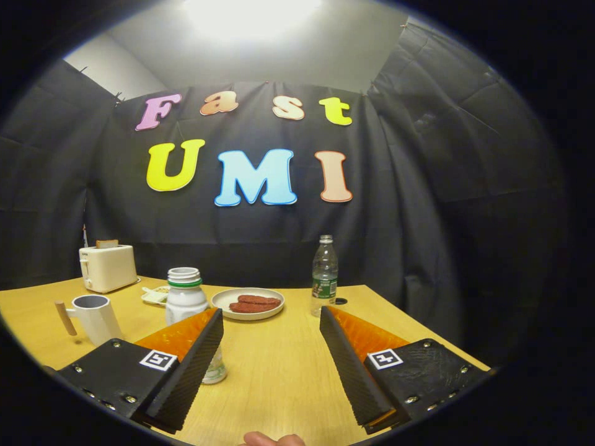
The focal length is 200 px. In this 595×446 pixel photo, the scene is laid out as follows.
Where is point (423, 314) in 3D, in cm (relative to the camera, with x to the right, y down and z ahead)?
(57.5, 44.6, 68.4)

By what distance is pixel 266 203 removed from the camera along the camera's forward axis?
0.761 meters

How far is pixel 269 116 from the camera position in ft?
2.614

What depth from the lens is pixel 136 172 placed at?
0.679 m

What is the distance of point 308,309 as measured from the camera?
0.470 metres

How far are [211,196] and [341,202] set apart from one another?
0.517 metres

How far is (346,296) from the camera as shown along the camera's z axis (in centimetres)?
57.0

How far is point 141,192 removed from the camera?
0.679 m

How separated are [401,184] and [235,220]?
742 mm

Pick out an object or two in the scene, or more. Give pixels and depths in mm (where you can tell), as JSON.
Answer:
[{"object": "small tray", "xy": [155, 295], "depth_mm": 407}, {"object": "white bottle", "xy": [186, 300], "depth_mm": 173}, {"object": "toaster", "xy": [107, 267], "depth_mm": 394}, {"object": "tabletop", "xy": [276, 371], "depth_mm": 215}, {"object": "water bottle", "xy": [325, 272]}, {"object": "plate", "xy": [248, 303], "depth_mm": 438}]

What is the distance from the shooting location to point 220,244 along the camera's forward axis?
72.1cm

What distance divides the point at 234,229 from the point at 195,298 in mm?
572

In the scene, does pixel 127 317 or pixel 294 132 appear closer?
pixel 127 317

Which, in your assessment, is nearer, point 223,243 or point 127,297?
point 127,297

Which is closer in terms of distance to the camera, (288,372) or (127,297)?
(288,372)

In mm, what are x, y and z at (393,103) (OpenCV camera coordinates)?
(585, -793, 875)

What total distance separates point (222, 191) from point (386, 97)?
1127 mm

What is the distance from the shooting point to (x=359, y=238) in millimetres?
813
